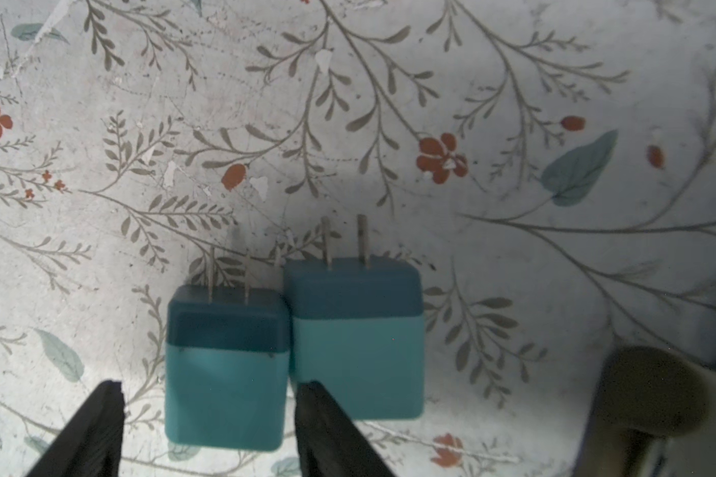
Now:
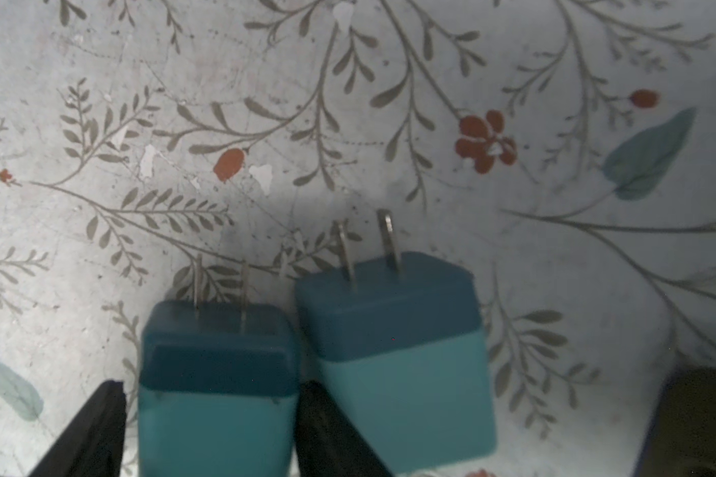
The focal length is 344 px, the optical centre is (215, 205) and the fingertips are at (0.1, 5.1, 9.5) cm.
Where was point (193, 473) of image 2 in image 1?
[208, 413]
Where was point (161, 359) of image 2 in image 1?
[183, 323]
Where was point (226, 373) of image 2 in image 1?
[232, 334]
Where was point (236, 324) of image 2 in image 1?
[240, 298]
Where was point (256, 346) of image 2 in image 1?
[256, 313]
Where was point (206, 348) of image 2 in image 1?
[216, 315]
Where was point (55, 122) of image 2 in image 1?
[99, 144]
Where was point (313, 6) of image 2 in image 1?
[299, 54]
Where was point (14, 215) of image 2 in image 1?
[65, 215]
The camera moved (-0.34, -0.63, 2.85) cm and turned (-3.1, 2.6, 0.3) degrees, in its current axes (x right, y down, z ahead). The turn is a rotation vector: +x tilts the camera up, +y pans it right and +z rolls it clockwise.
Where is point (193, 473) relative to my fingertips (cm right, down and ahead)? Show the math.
Same point in image 1: (208, 413)
Lens distortion: small
Corrected for the turn = (208, 413) rotated by (3.1, -2.6, -0.3) degrees = (194, 389)
Parallax in y = 389 - 473 = -84 px
Pixels from centre = 389 - 205 = 184 px
Depth = (focal length × move down - pixels from centre × move ahead) / parallax = (344 × (-0.63) - 184 × 2.85) / (-84) = (-216.72 - 524.4) / (-84) = -741.12 / (-84) = 8.8 cm
Right of the camera ≈ -0.6 cm
Down from the camera ≈ 6.5 cm
Offset = (right, down, depth) - fingertips = (-0.6, 6.5, 8.8) - (0.1, 5.1, 9.5) = (-0.7, 1.4, -0.7) cm
Between the fingers? yes
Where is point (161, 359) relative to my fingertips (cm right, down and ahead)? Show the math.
Same point in image 1: (183, 323)
Lens distortion: small
Corrected for the turn = (183, 323) rotated by (3.1, -2.6, -0.3) degrees = (168, 303)
Parallax in y = 303 - 359 = -56 px
Pixels from centre = 303 - 205 = 98 px
Depth = (focal length × move down - pixels from centre × move ahead) / parallax = (344 × (-0.63) - 98 × 2.85) / (-56) = (-216.72 - 279.3) / (-56) = -496.02 / (-56) = 8.9 cm
Right of the camera ≈ -1.4 cm
Down from the camera ≈ 3.7 cm
Offset = (right, down, depth) - fingertips = (-1.4, 3.7, 8.9) - (0.1, 5.1, 9.5) = (-1.5, -1.4, -0.6) cm
Between the fingers? maybe
